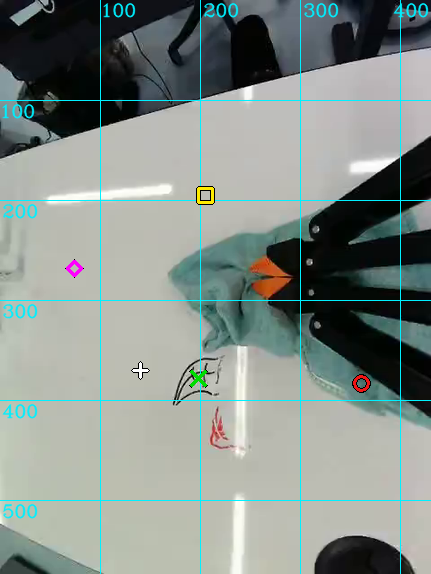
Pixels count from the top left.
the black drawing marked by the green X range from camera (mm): 236
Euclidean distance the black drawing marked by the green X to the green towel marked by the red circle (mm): 158
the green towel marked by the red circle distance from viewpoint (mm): 189
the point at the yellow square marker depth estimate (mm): 245
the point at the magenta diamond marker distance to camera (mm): 290
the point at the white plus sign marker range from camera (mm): 256
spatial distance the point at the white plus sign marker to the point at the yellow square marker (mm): 220
